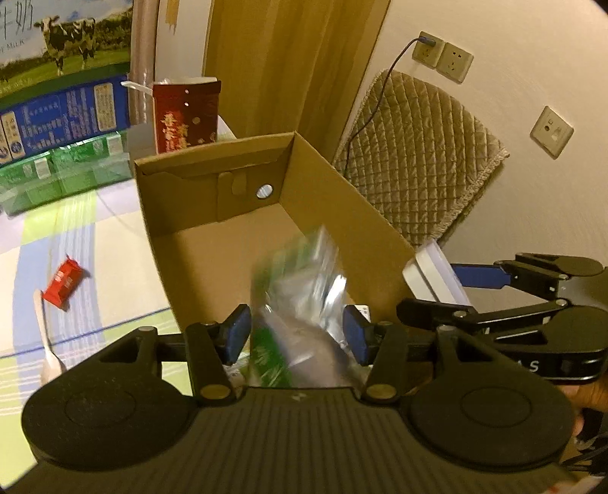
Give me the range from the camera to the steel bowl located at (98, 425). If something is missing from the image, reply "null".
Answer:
null
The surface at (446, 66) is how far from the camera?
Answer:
Approx. 53.0 centimeters.
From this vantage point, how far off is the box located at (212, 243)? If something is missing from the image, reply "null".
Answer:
Approx. 36.4 centimeters.
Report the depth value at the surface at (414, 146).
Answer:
Approx. 63.7 centimeters.
